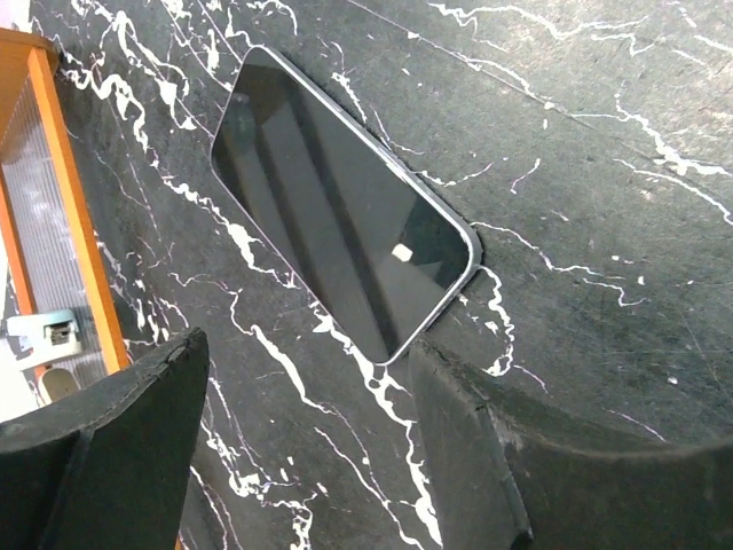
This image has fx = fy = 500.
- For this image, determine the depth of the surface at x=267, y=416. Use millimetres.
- It's about 264 mm away.
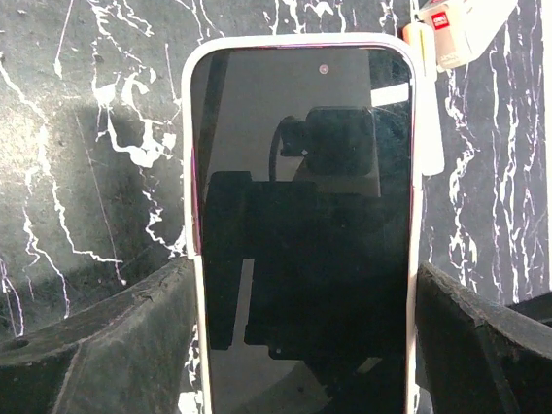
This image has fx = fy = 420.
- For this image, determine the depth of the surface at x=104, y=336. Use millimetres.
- It's about 84 mm away.
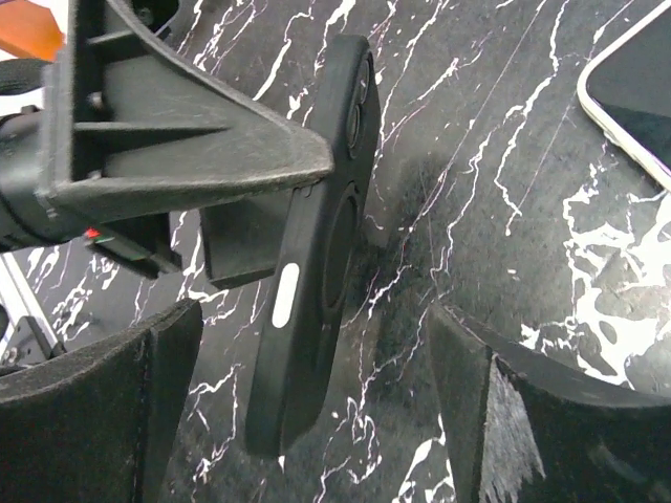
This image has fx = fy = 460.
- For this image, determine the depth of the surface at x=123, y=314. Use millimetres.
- It's about 359 mm away.
